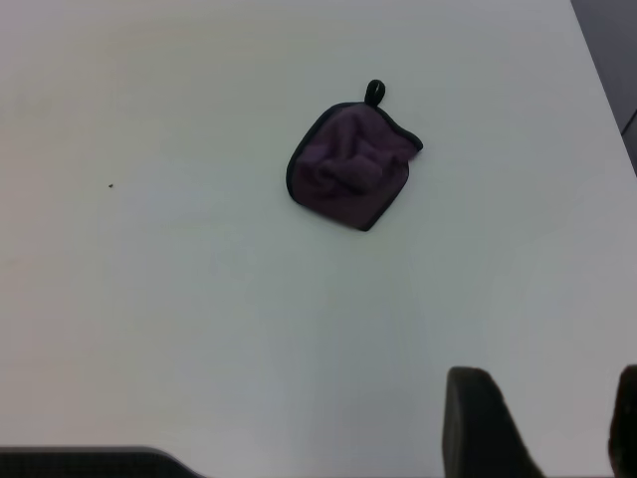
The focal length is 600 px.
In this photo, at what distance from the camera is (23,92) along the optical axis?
665 millimetres

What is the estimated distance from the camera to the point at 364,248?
56.4 cm

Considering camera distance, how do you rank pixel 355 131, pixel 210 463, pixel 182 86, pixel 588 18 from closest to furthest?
pixel 210 463 < pixel 355 131 < pixel 182 86 < pixel 588 18

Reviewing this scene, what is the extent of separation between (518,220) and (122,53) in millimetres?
473

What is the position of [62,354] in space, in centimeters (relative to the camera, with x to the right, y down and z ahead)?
(-20.8, 9.1, 50.7)

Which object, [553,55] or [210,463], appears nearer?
[210,463]

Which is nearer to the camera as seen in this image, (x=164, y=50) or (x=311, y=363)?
(x=311, y=363)

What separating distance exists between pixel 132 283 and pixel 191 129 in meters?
0.187

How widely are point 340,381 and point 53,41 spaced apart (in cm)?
52.2

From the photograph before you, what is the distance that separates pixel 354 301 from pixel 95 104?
0.360 m

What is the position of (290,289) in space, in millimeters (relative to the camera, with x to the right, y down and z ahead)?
(-21, 40, 540)

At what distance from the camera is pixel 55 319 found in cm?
52.3

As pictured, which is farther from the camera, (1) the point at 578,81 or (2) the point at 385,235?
(1) the point at 578,81

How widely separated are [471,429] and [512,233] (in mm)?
506

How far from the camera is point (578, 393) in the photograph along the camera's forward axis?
49.2cm

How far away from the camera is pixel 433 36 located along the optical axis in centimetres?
72.3

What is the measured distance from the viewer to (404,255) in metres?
0.561

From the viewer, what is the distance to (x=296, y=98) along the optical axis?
26.25 inches

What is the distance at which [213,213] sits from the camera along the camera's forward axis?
0.583 meters

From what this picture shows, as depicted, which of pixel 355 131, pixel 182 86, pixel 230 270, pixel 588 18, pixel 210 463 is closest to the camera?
pixel 210 463

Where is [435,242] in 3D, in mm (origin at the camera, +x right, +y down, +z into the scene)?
(115, -2, 568)

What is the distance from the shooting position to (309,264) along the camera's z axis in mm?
554

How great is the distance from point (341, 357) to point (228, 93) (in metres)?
0.329
